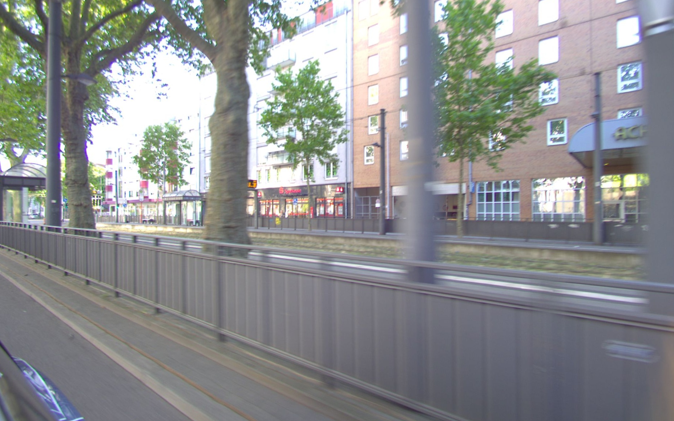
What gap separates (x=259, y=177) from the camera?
44.6m

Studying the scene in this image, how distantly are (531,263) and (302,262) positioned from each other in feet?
23.0

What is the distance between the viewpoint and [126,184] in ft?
233

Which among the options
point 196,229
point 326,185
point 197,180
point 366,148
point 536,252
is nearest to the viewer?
point 536,252

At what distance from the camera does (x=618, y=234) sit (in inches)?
518

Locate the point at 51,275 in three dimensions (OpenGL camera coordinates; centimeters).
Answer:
(-582, -129, -735)

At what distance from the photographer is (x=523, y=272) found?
9.21 meters

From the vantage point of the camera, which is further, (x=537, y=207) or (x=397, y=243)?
(x=537, y=207)

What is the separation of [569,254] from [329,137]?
15.7 meters

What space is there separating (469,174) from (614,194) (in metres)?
9.07

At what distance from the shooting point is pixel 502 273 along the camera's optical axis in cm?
884

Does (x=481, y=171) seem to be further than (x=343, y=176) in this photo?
No

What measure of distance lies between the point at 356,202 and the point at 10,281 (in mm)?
29922

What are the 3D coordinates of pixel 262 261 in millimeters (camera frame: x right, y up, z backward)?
(-1770, -1179, -8629)

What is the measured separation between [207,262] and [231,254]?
2.86m

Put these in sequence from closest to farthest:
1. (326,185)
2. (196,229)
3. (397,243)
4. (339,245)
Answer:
(397,243) < (339,245) < (196,229) < (326,185)

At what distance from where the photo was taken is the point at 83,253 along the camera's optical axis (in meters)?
6.25

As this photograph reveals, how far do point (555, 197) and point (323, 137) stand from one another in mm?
16653

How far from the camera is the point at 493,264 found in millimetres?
10442

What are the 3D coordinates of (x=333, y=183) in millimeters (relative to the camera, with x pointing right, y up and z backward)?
(-411, 2711, -37220)

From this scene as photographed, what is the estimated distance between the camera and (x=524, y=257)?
12101mm

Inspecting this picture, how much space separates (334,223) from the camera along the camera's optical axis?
22.1 meters

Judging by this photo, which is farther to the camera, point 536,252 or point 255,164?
point 255,164
